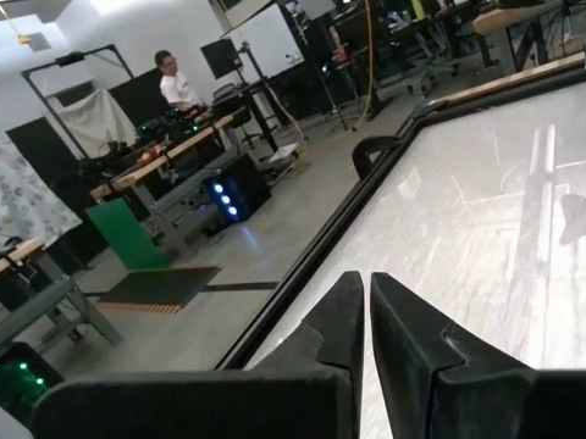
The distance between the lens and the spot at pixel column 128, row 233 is 3372 millimetres.
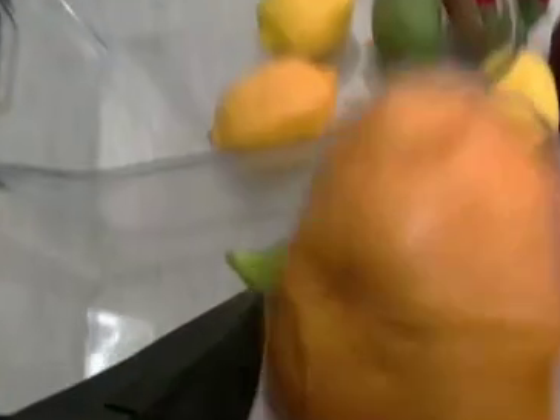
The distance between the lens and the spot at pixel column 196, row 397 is 75 millimetres.
